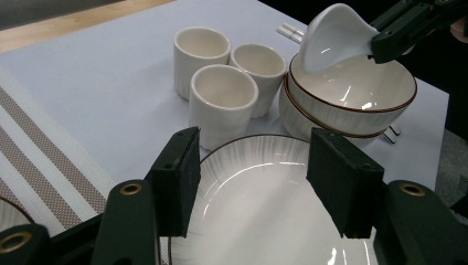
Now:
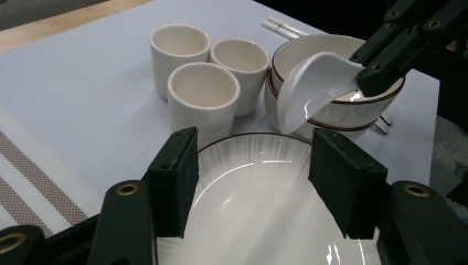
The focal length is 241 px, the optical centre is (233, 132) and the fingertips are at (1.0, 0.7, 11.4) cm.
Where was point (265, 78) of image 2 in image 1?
[281, 83]
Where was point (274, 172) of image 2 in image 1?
[285, 173]
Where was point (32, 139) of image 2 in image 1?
[58, 128]
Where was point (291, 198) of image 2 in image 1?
[300, 198]
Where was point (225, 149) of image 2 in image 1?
[241, 148]
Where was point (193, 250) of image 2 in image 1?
[202, 246]
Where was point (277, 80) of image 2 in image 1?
[293, 85]
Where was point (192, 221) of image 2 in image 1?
[205, 216]
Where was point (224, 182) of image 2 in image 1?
[238, 180]
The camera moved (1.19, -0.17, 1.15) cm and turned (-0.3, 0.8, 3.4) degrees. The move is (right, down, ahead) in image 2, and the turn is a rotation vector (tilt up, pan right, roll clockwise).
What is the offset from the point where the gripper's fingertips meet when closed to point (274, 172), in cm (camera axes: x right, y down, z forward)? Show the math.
Same point in image 1: (285, 173)
Lens distortion: small
Without the rotation = (285, 173) rotated by (0.3, -0.8, -3.4) degrees = (284, 169)
Shift in x = 284 - 274 = 10 px
Pixels from centre = 284 - 233 = 51 px
Depth = (focal length * move right - pixels from centre * move ahead) / shift = (241 * 1.19 - 51 * 1.15) / 10 = (286.79 - 58.65) / 10 = 228.14 / 10 = 22.8 cm
Right of the camera = (x - centre x) * depth / focal length = (274 - 233) * 22.8 / 241 = 3.9 cm
Down from the camera = (y - centre y) * depth / focal length = (172 - 132) * 22.8 / 241 = 3.8 cm
Offset = (right, down, depth) - fingertips = (3.9, 3.8, 22.8) - (1.0, 0.7, 11.4) = (2.9, 3.1, 11.4) cm
Between the fingers? no
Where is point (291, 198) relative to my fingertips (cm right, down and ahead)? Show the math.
Same point in image 1: (300, 198)
Lens distortion: small
Without the rotation = (300, 198) rotated by (0.3, -0.8, -3.4) degrees = (300, 192)
Shift in x = 300 - 291 = 9 px, too small to triangulate
Estimated depth ~ 21.4 cm
Right of the camera = (x - centre x) * depth / focal length = (291 - 233) * 21.4 / 241 = 5.2 cm
Down from the camera = (y - centre y) * depth / focal length = (198 - 132) * 21.4 / 241 = 5.9 cm
Offset = (right, down, depth) - fingertips = (5.2, 5.9, 21.4) - (1.0, 0.7, 11.4) = (4.2, 5.2, 10.0) cm
Between the fingers? no
